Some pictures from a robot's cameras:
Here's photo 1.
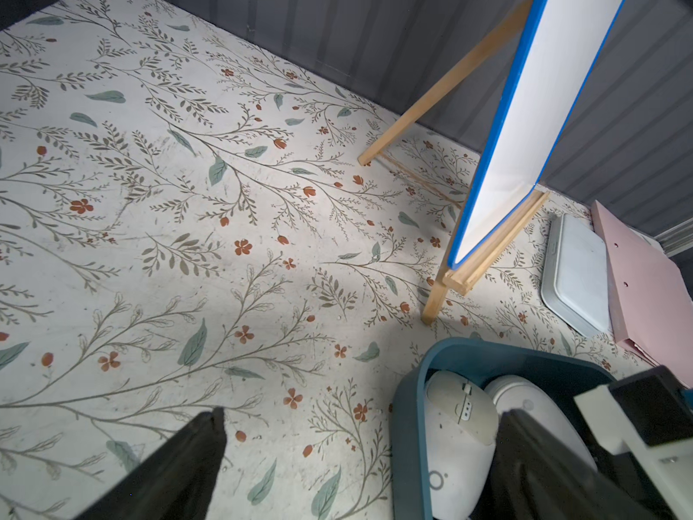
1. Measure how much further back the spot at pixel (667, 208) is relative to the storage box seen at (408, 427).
Roughly 41 cm.
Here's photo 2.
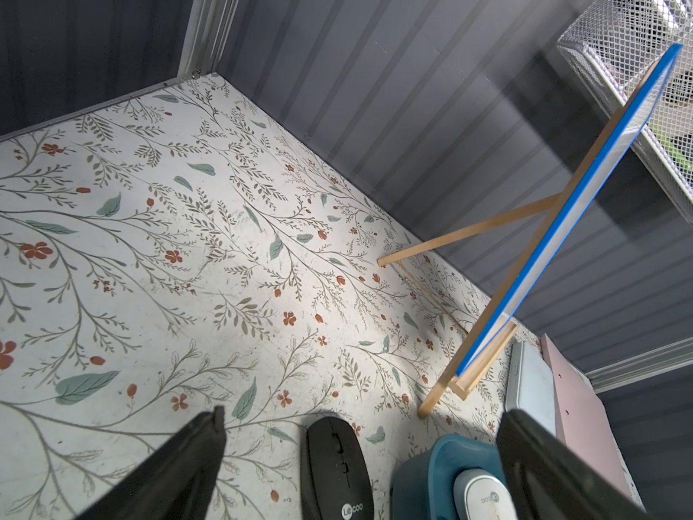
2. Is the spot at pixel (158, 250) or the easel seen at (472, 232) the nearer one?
Should be the spot at pixel (158, 250).
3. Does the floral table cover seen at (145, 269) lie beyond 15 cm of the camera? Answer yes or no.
Yes
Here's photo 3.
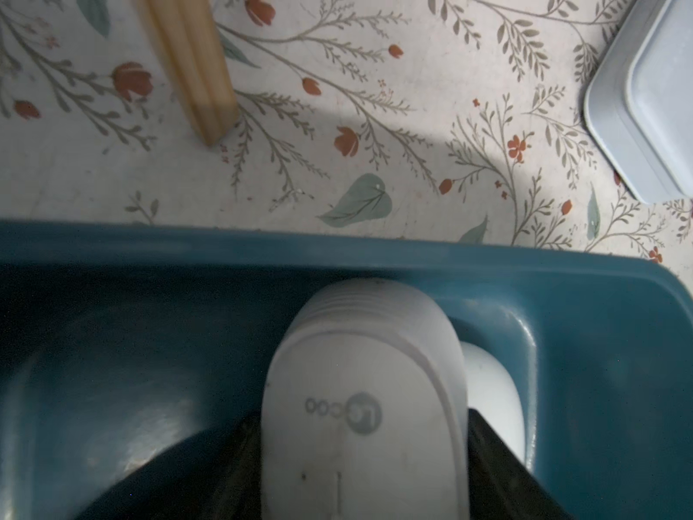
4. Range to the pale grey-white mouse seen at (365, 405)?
It's roughly 7 cm from the lens.
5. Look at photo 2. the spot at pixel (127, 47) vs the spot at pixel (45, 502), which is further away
It would be the spot at pixel (127, 47).
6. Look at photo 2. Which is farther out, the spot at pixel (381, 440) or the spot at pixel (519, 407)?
The spot at pixel (519, 407).
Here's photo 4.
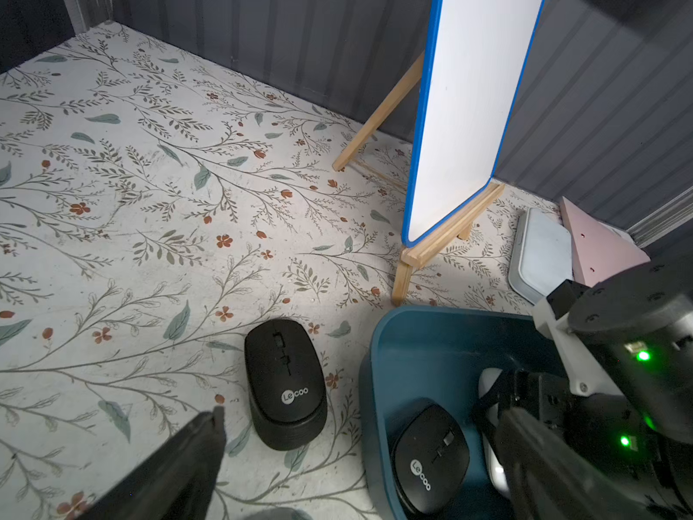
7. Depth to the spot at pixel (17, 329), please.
Somewhere near 22 cm.
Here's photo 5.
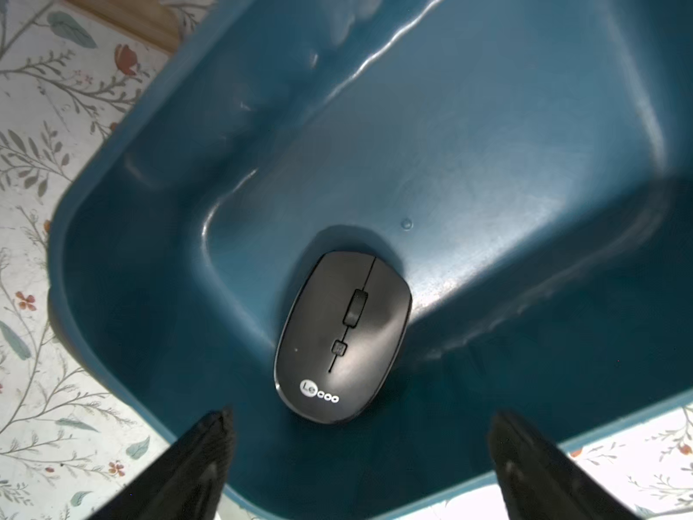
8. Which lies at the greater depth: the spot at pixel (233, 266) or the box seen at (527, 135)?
I'd go with the spot at pixel (233, 266).
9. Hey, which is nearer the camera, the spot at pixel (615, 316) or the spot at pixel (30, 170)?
The spot at pixel (615, 316) is the nearer one.
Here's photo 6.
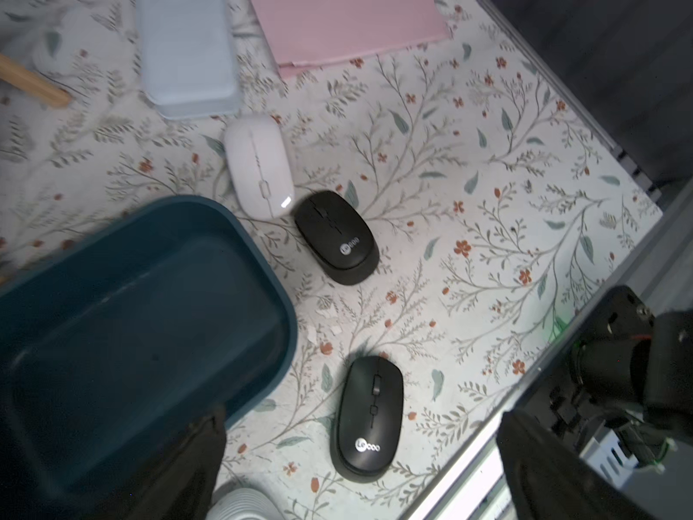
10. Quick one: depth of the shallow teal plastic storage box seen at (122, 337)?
The shallow teal plastic storage box seen at (122, 337) sits about 26 cm away.
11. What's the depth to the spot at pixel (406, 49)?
That's 37 cm.
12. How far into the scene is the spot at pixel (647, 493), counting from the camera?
It's about 28 cm away.
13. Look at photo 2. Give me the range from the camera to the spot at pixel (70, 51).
It's about 32 cm away.
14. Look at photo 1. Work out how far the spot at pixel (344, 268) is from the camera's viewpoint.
It's 31 cm away.
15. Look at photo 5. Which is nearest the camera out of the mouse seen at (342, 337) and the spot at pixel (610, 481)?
Going with the mouse seen at (342, 337).
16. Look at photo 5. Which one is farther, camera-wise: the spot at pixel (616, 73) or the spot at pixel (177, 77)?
My answer is the spot at pixel (616, 73).
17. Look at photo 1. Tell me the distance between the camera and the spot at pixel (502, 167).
About 21 cm from the camera.
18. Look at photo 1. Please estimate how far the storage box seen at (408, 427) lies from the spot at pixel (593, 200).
roughly 69 cm
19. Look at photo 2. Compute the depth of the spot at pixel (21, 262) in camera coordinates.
Roughly 22 cm from the viewpoint.
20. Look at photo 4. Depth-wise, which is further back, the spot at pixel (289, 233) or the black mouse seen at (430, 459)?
The spot at pixel (289, 233) is deeper.
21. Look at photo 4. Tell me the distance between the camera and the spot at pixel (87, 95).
Roughly 37 cm.
